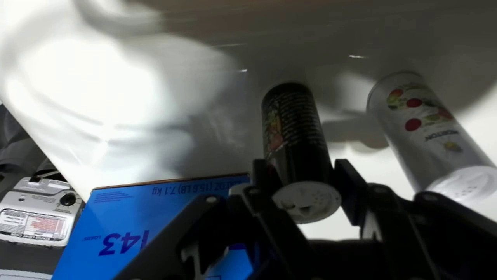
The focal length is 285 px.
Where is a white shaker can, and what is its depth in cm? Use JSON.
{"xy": [431, 132], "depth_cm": 15.7}
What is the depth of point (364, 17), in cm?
17.9
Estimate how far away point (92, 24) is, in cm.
17.8
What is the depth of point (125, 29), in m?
0.181
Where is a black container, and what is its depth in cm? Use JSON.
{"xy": [291, 128], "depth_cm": 17.3}
